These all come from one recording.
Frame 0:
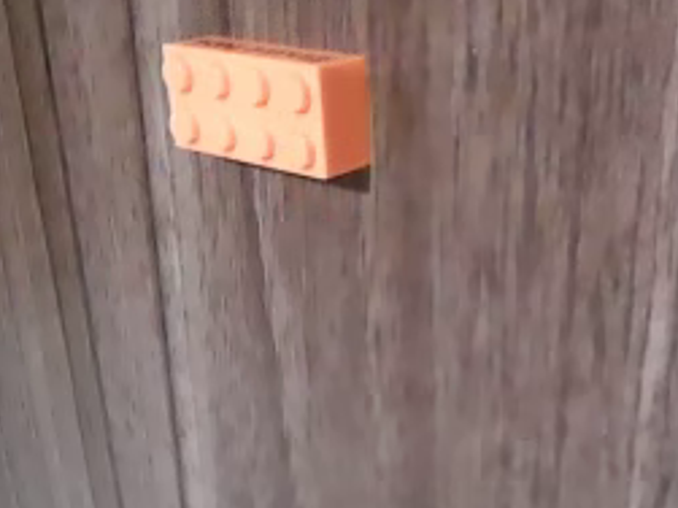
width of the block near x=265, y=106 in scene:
1.8cm
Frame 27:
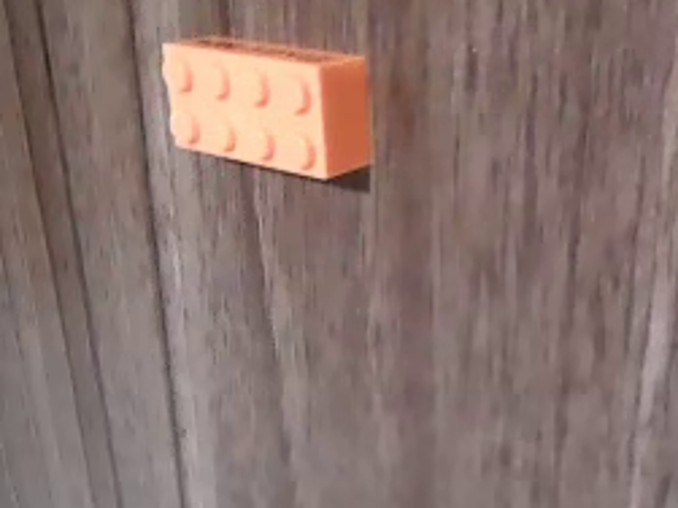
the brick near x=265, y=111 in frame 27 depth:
14.4cm
